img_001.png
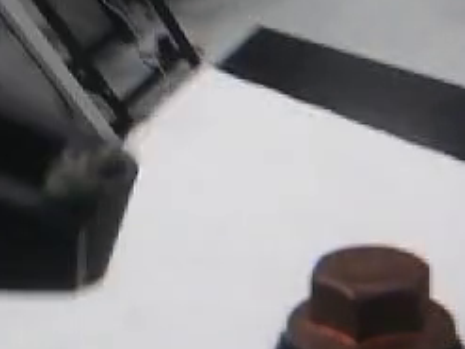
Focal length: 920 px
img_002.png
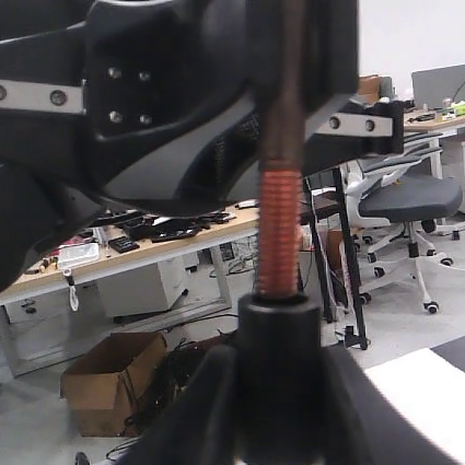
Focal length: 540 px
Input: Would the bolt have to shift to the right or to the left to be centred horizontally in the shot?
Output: right
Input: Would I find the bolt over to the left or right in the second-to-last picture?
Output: right
